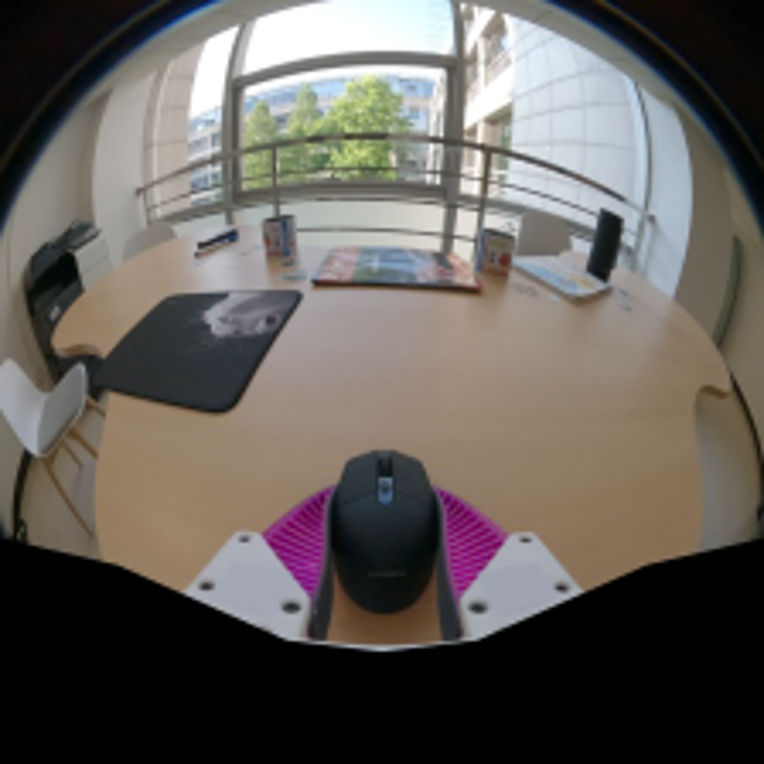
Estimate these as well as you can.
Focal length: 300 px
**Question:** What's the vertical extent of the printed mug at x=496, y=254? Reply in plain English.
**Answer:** As it sits, the printed mug at x=496, y=254 is 8.2 centimetres tall.

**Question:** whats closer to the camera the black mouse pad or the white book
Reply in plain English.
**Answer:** In the depth comparison of the black mouse pad and the white book, the closer one is the black mouse pad.

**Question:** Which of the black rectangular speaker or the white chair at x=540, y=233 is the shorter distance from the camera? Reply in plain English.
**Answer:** In the comparison between the black rectangular speaker and the white chair at x=540, y=233, the closer to the camera is the black rectangular speaker.

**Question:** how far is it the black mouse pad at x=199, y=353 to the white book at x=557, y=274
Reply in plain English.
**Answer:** The distance separating the black mouse pad at x=199, y=353 and the white book at x=557, y=274 is roughly 69.9 centimetres.

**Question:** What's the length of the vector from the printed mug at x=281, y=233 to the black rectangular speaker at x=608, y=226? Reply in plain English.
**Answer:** Between the printed mug at x=281, y=233 and the black rectangular speaker at x=608, y=226, the distance is 82.4 centimetres.

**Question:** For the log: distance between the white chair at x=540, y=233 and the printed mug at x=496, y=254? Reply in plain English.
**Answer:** In the real scene, the white chair at x=540, y=233 and the printed mug at x=496, y=254 are separated by 107.5 centimetres, point to point.

